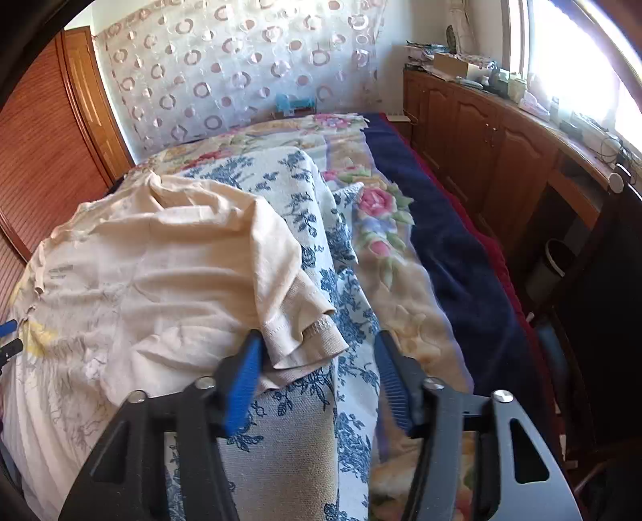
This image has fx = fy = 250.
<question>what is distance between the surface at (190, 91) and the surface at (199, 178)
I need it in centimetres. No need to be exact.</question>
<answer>190</answer>
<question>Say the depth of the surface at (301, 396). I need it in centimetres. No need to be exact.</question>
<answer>11</answer>
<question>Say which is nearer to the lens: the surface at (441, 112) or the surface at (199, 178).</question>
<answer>surface at (199, 178)</answer>
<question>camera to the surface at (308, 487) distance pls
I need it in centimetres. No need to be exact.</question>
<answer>8</answer>
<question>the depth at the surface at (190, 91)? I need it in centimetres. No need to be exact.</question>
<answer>136</answer>
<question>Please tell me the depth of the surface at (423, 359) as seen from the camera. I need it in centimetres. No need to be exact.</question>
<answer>37</answer>
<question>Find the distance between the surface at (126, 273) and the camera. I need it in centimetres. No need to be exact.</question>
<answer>17</answer>
